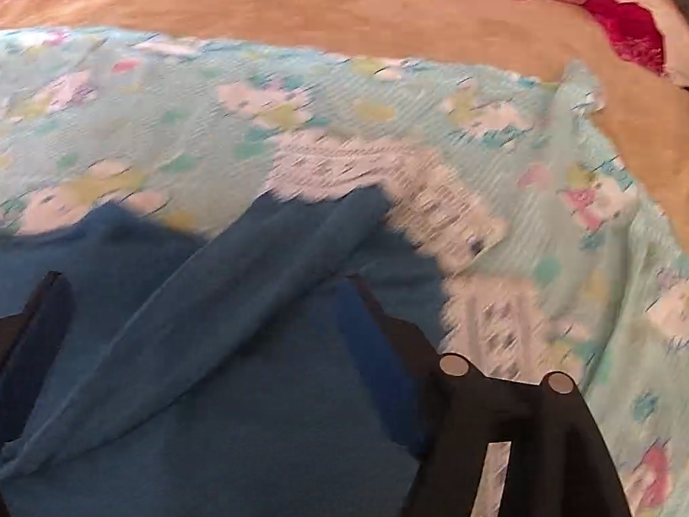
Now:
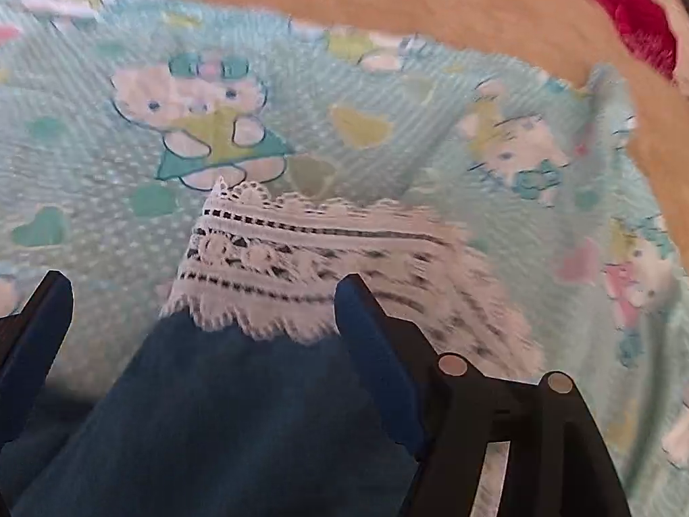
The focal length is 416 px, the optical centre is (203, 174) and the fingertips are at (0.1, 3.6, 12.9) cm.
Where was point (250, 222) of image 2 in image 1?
[306, 151]
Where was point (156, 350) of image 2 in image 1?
[251, 214]
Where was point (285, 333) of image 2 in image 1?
[324, 199]
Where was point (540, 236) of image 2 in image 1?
[502, 167]
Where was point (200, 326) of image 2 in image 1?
[277, 200]
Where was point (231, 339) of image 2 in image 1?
[294, 204]
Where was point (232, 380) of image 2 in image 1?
[296, 218]
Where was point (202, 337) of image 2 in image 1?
[278, 204]
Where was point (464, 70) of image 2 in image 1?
[449, 76]
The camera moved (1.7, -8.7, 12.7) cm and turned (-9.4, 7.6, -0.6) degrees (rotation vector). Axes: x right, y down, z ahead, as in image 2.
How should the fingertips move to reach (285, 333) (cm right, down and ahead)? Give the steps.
Match in image 1: (324, 199)
Lens distortion: small
With the camera's turn undone = (324, 199) rotated by (9.4, -7.6, 0.6) degrees = (266, 132)
Parallax in y = 132 - 333 = -201 px
Pixels from centre = 132 - 174 = -42 px
Depth = (focal length * move down - pixels from centre * move ahead) / parallax = (416 * (-8.7) - (-42) * 12.7) / (-201) = (-3619.2 - (-533.4)) / (-201) = -3085.8 / (-201) = 15.4 cm
Right of the camera: about 3.3 cm
Down from the camera: about 6.3 cm
Offset = (right, down, depth) - fingertips = (3.3, 6.3, 15.4) - (0.1, 3.6, 12.9) = (3.2, 2.7, 2.5) cm
Between the fingers? no
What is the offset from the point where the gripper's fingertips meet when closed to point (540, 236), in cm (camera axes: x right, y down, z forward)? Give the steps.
Match in image 1: (502, 167)
Lens distortion: too large to triangulate
Depth: about 17.7 cm
Right of the camera: about 19.3 cm
Down from the camera: about 3.6 cm
Offset = (right, down, depth) - fingertips = (19.3, 3.6, 17.7) - (0.1, 3.6, 12.9) = (19.2, 0.0, 4.8) cm
Between the fingers? no
